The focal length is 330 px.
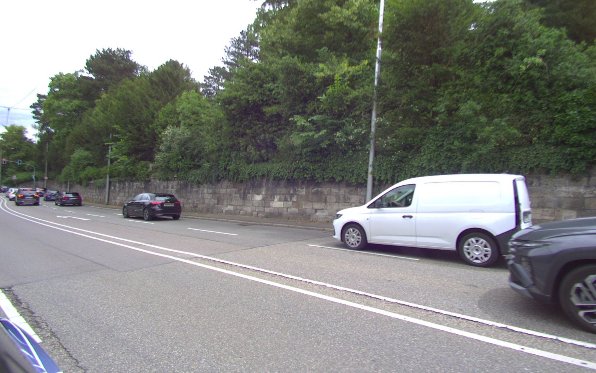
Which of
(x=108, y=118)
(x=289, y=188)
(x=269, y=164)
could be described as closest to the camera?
(x=289, y=188)

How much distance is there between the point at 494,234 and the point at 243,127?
13.3 metres

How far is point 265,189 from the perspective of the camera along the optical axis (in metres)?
16.6

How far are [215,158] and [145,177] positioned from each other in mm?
8921

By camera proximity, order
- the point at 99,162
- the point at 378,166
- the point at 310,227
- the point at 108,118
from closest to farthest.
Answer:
1. the point at 378,166
2. the point at 310,227
3. the point at 108,118
4. the point at 99,162

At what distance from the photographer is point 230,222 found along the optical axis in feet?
56.3

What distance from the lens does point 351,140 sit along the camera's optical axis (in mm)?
12640

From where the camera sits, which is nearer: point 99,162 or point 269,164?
point 269,164

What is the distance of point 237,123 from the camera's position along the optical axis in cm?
1736

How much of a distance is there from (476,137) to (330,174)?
5529 millimetres

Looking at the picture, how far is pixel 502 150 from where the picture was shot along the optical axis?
9909 mm

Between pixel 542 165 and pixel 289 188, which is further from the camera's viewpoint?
pixel 289 188

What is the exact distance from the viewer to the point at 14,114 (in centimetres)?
2666

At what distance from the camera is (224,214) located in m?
18.7

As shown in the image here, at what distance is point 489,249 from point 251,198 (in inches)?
494

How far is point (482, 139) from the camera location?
9.76 meters

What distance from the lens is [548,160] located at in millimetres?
9166

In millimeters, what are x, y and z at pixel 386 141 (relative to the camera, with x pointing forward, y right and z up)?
(12316, 3309, 1628)

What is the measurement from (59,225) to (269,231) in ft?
39.2

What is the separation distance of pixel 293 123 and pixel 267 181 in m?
4.04

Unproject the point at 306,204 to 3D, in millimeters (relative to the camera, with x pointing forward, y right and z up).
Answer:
(14777, 388, -777)

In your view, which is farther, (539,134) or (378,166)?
(378,166)

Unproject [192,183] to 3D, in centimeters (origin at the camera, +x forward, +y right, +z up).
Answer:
(2049, -672, 20)
